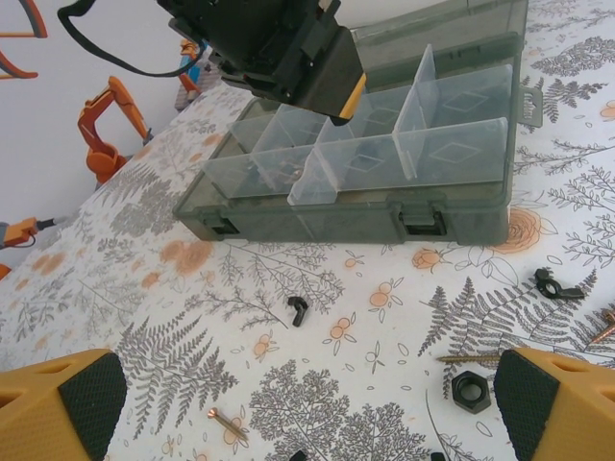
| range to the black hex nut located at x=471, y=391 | 0.200 m. |
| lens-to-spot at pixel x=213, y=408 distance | 0.262 m. |
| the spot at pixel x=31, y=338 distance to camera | 0.431 m. |
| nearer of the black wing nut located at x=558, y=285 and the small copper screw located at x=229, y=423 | The black wing nut. |
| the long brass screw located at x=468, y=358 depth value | 0.213 m. |
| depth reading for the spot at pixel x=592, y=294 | 0.207 m. |
